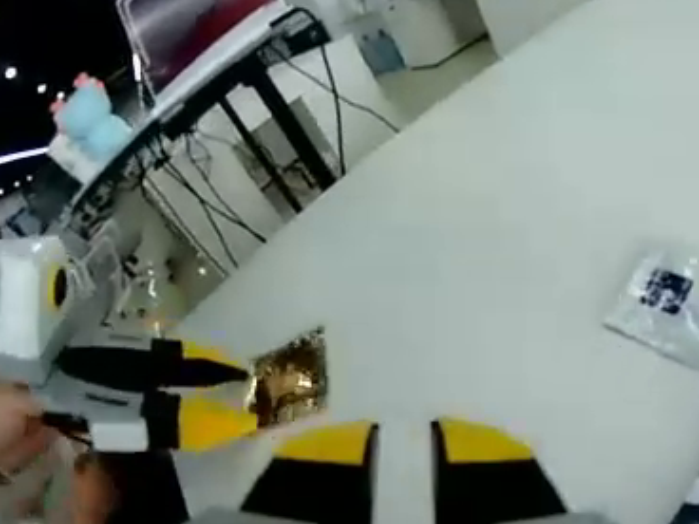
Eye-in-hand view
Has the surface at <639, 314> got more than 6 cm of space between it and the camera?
yes
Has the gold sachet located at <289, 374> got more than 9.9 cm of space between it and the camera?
yes
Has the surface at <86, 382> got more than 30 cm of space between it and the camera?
no
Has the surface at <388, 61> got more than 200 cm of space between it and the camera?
yes
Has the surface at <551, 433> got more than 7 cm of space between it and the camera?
yes
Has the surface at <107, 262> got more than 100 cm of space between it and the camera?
yes
